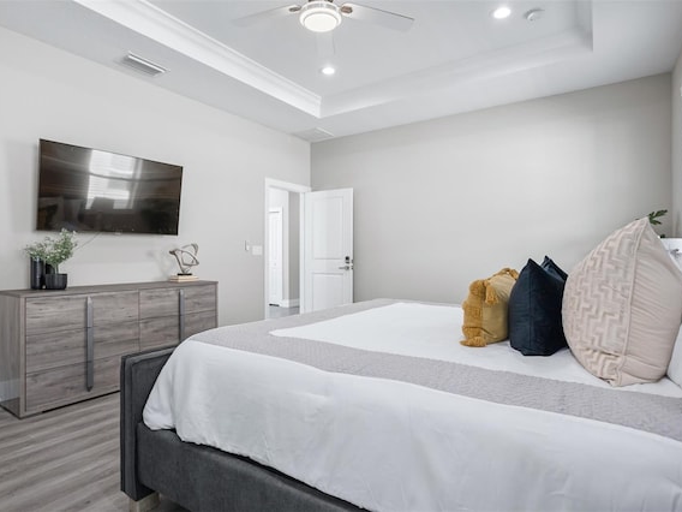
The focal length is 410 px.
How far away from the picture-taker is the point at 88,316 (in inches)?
116

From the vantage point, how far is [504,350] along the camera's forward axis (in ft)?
5.11

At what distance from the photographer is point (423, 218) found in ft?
16.7

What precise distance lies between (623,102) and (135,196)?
4.74 meters

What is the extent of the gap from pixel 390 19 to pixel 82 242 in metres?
2.99

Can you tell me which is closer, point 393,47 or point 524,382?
point 524,382

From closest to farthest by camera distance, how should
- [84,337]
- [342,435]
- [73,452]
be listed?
1. [342,435]
2. [73,452]
3. [84,337]

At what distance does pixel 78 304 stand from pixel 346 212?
3.45 metres

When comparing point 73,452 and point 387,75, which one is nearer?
point 73,452

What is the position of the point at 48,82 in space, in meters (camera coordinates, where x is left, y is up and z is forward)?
(2.35, 1.39, 3.22)

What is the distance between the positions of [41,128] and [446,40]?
135 inches

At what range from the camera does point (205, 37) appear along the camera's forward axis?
3429mm

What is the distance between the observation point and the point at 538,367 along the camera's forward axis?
1315mm

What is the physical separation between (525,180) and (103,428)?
14.5ft

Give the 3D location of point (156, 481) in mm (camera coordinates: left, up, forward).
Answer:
(706, -862, 1542)

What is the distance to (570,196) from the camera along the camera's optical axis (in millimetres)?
4216

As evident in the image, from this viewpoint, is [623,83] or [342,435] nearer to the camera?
[342,435]

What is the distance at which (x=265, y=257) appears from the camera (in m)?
5.28

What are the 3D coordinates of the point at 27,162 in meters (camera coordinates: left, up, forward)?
(2.43, 0.72, 3.10)

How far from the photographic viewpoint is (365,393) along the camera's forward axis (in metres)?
1.14

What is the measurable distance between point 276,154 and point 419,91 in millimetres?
2092

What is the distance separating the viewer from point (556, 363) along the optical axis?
135 cm

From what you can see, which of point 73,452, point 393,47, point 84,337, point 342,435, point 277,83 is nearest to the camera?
point 342,435
